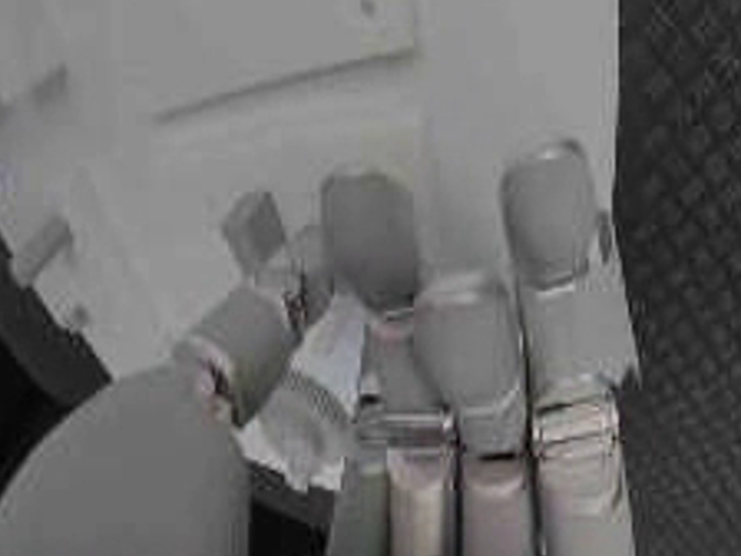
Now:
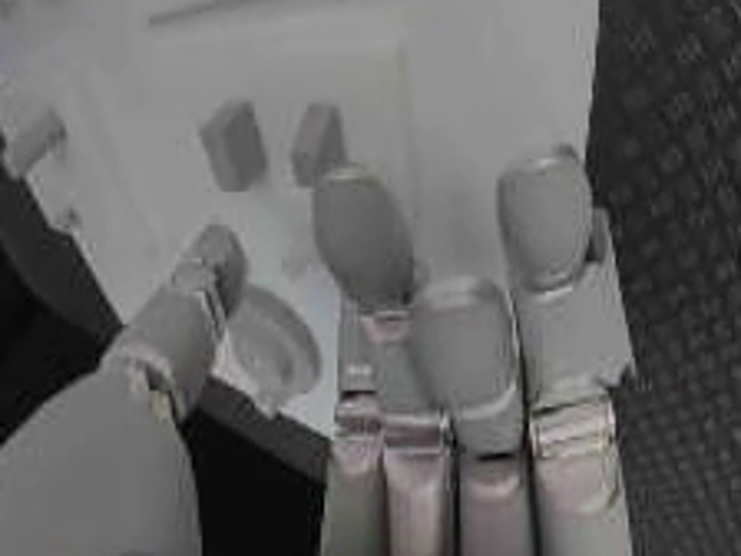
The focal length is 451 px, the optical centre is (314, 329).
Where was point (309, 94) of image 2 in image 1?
[331, 178]
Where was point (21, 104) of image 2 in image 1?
[23, 210]
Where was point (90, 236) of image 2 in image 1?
[103, 336]
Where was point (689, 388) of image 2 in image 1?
[720, 396]
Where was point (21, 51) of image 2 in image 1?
[20, 157]
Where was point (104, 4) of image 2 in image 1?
[105, 106]
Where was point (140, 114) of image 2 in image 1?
[151, 211]
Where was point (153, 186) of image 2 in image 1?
[168, 281]
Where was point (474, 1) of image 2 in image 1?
[494, 69]
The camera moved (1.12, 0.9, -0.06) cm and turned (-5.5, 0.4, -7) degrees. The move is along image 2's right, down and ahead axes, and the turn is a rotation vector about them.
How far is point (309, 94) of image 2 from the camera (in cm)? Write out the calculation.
Same point in image 1: (331, 178)
Lens distortion: too large to triangulate
Depth ≈ 13.2 cm
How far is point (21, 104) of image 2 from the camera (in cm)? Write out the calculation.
Same point in image 1: (23, 210)
Lens distortion: too large to triangulate
Depth ≈ 24.6 cm
